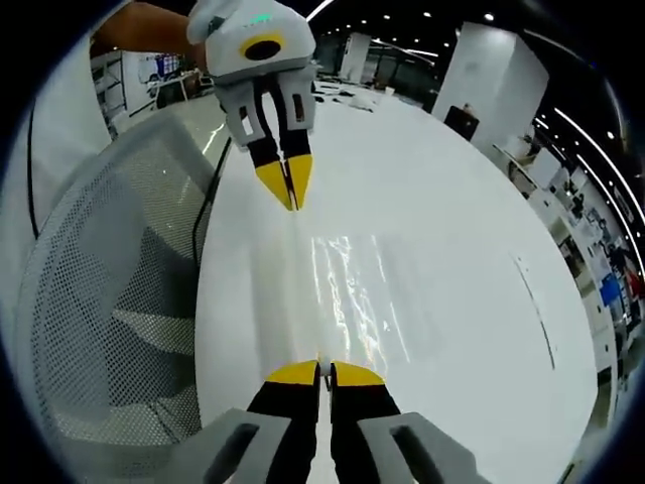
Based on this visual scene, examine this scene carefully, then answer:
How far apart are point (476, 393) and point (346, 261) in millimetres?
251

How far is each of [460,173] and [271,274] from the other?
2.091 feet

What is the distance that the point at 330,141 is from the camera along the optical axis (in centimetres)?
45.8

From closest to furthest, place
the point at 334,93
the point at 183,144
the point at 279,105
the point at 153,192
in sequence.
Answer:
1. the point at 279,105
2. the point at 153,192
3. the point at 183,144
4. the point at 334,93

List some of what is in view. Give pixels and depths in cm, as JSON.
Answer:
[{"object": "bag", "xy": [348, 287], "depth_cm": 23.9}]

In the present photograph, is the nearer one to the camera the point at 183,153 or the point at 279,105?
the point at 279,105

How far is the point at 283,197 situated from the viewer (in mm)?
178

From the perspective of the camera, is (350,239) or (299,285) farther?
(350,239)

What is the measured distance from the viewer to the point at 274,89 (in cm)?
13.3

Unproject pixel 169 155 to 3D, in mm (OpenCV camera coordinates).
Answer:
(-224, -150, 223)

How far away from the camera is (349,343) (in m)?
0.202

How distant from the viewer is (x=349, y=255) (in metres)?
0.266

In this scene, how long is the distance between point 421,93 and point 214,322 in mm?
5183

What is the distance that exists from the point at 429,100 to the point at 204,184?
3535mm

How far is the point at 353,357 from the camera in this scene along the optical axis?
7.64 inches

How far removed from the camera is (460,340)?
218 mm

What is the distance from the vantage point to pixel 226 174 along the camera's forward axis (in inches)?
12.87

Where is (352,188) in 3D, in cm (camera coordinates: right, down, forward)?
(5.0, -12.2, 35.3)
